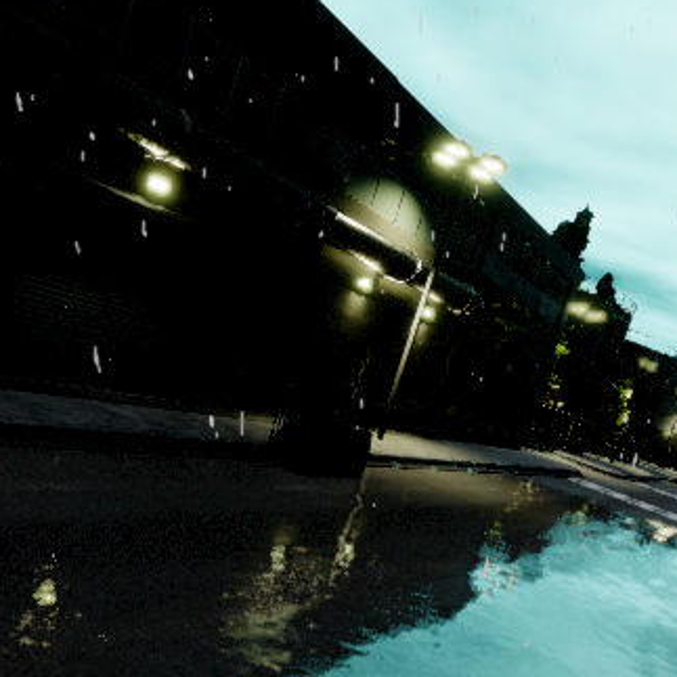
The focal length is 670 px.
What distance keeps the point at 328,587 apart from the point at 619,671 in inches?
165

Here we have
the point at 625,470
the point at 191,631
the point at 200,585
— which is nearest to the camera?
the point at 191,631

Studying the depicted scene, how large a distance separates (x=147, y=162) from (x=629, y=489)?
33.3 meters

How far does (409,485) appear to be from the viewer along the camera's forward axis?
17589 mm

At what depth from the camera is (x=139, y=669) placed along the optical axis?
5.43m

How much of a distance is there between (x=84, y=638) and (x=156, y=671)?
73cm

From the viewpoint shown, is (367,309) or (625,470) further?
(625,470)

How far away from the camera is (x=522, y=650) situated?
8.12 meters

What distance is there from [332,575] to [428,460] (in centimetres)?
1340

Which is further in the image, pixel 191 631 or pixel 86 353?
pixel 86 353

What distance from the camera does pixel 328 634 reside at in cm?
707

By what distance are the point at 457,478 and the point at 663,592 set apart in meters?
8.28

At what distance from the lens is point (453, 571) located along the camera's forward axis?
1083 centimetres

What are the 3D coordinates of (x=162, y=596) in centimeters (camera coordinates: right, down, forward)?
(-185, 275, 693)

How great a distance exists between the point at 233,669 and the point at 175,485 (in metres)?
5.67

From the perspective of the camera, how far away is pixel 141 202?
1651 cm

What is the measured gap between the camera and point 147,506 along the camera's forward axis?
383 inches

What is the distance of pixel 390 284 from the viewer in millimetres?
24791

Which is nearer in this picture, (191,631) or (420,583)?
(191,631)

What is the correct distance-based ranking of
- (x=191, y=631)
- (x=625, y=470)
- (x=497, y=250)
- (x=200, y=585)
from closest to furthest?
(x=191, y=631), (x=200, y=585), (x=497, y=250), (x=625, y=470)

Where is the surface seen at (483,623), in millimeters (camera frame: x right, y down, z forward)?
(2018, 3994, 8724)

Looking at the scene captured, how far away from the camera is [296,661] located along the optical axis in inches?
247

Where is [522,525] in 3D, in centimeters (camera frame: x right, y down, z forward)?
(488, 496, 1678)
